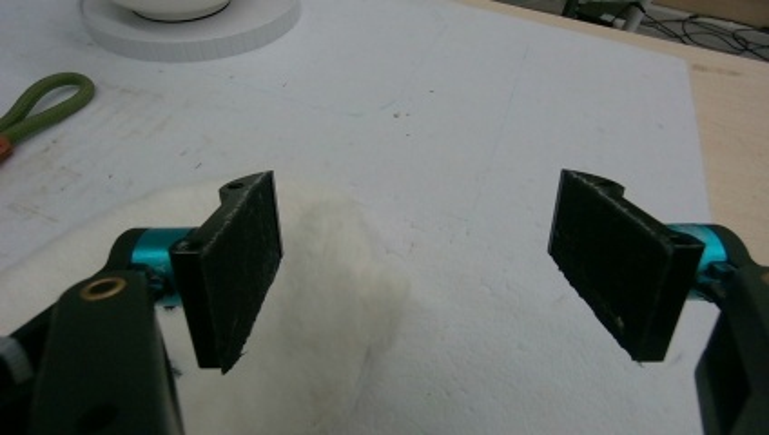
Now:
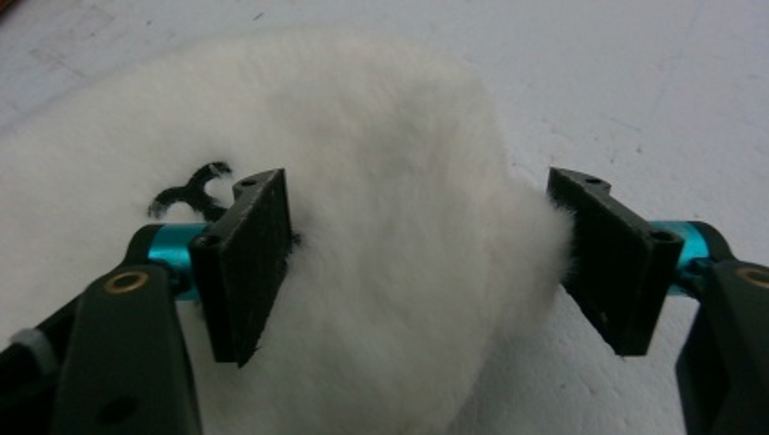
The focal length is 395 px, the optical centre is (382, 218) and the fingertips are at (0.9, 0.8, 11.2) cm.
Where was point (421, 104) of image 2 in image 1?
[317, 213]
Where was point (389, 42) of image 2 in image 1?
[296, 177]
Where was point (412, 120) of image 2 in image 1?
[312, 224]
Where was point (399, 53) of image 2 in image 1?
[304, 184]
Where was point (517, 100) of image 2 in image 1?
[387, 208]
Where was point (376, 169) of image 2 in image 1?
[289, 258]
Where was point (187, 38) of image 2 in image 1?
[143, 186]
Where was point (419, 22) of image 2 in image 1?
[316, 162]
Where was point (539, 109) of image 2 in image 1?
[401, 213]
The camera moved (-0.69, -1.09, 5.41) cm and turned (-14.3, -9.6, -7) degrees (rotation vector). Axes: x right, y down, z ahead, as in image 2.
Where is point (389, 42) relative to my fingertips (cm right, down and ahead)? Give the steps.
Match in image 1: (296, 177)
Lens distortion: small
Without the rotation = (296, 177) rotated by (14.3, 9.6, 7) degrees = (373, 68)
Parallax in y = 68 - 42 = 26 px
Pixels from centre = 68 - 218 = -150 px
Depth = (focal length × move down - pixels from centre × move ahead) / parallax = (395 × (-1.09) - (-150) × 5.41) / 26 = (-430.55 - (-811.5)) / 26 = 380.95 / 26 = 14.7 cm
Right of the camera = (x - centre x) × depth / focal length = (389 - 382) × 14.7 / 395 = 0.3 cm
Down from the camera = (y - centre y) × depth / focal length = (42 - 218) × 14.7 / 395 = -6.5 cm
From the fingertips = (right, down, depth) - fingertips = (0.3, -6.5, 14.7) - (0.9, 0.8, 11.2) = (-0.6, -7.3, 3.5) cm
Between the fingers? no
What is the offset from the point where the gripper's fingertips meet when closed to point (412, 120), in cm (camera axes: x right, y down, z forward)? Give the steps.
Match in image 1: (312, 224)
Lens distortion: small
Without the rotation = (312, 224) rotated by (14.3, 9.6, 7) degrees = (384, 120)
Parallax in x = 384 - 412 = -28 px
Pixels from centre = 384 - 382 = 2 px
Depth = (focal length × move right - pixels from centre × move ahead) / parallax = (395 × (-0.69) - 2 × 5.41) / (-28) = (-272.55 - 10.82) / (-28) = -283.37 / (-28) = 10.1 cm
Right of the camera = (x - centre x) × depth / focal length = (412 - 382) × 10.1 / 395 = 0.8 cm
Down from the camera = (y - centre y) × depth / focal length = (120 - 218) × 10.1 / 395 = -2.5 cm
From the fingertips = (right, down, depth) - fingertips = (0.8, -2.5, 10.1) - (0.9, 0.8, 11.2) = (-0.1, -3.3, -1.1) cm
Between the fingers? no
